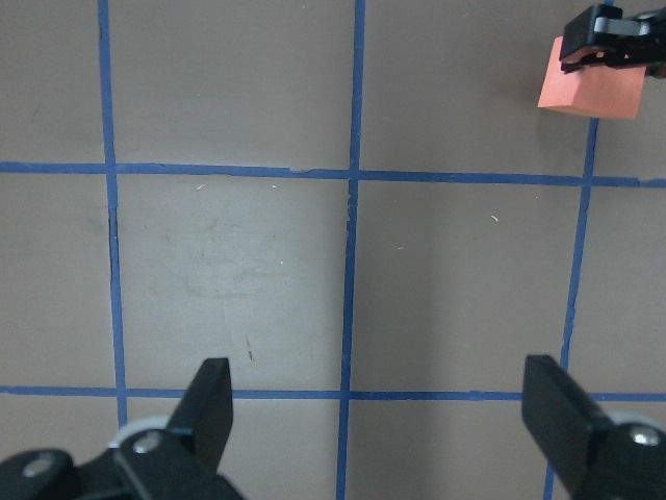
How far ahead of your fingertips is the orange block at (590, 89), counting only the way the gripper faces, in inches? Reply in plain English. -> 11.4 inches more.
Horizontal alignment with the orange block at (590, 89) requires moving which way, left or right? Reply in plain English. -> Right, no doubt.
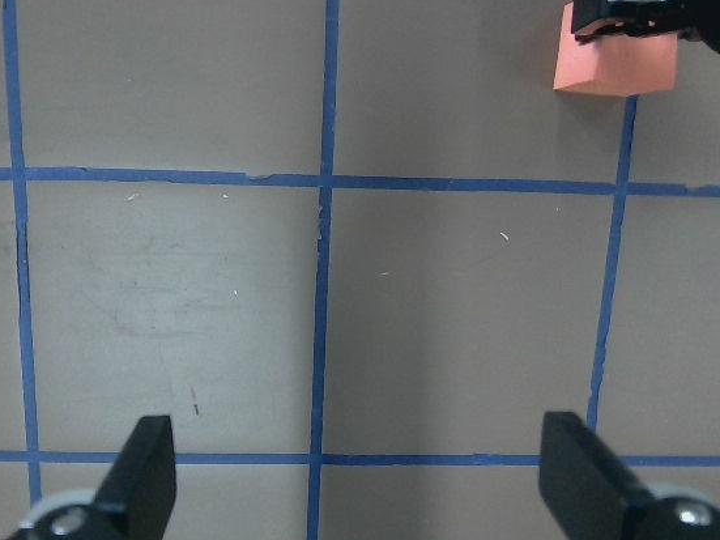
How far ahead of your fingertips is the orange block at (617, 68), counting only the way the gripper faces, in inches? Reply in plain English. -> 11.6 inches more.
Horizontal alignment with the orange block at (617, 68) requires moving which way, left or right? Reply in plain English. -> Right, no doubt.
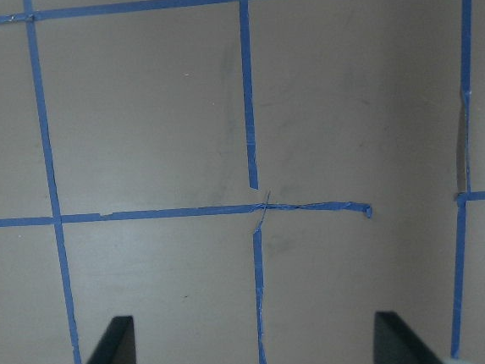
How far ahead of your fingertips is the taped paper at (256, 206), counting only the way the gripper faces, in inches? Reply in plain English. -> 12.1 inches more.
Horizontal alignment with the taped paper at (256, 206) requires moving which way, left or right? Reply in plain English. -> Right, no doubt.
